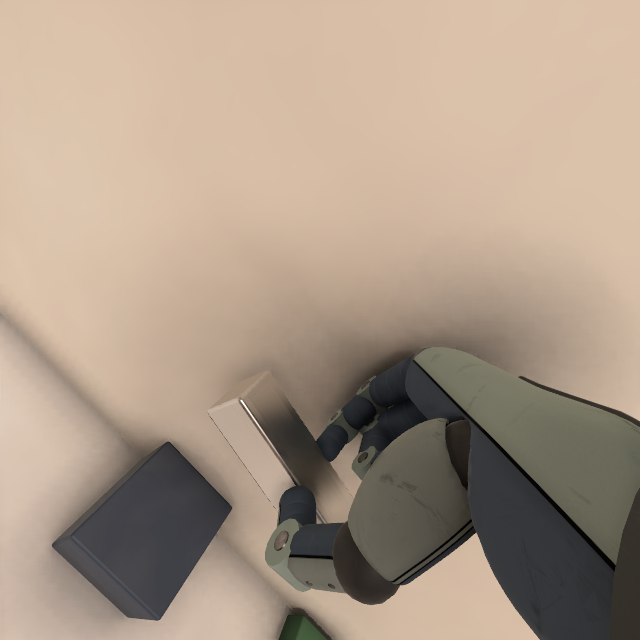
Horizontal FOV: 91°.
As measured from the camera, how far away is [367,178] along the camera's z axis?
0.117 m

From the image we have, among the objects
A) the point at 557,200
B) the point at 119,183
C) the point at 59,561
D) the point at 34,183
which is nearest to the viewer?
the point at 557,200

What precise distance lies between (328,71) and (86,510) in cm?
33.2

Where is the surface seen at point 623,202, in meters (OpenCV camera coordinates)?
(0.090, -0.035, 0.094)

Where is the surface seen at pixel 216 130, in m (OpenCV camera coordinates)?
(-0.043, -0.079, 0.131)

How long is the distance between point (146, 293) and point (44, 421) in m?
0.169

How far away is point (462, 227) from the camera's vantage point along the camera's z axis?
0.112 m

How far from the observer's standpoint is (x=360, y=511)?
0.256 ft

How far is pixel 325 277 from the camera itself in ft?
0.463

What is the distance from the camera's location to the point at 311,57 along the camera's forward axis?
107 millimetres

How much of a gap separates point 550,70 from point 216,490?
0.316 meters

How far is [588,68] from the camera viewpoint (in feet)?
0.278

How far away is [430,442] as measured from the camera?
7.3 centimetres

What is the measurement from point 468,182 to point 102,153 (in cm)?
17.2

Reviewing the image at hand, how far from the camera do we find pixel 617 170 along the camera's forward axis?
0.299 ft

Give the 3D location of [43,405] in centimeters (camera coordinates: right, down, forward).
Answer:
(-23.0, 7.1, 26.2)

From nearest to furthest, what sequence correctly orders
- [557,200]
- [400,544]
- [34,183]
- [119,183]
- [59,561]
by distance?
[400,544] < [557,200] < [119,183] < [34,183] < [59,561]

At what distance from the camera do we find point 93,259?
19.5cm

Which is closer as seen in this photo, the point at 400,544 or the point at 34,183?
the point at 400,544

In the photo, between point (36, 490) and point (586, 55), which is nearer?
point (586, 55)

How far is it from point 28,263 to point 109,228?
10.0 cm

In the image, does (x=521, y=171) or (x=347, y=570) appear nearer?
(x=347, y=570)

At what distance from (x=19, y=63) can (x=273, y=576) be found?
0.408 m
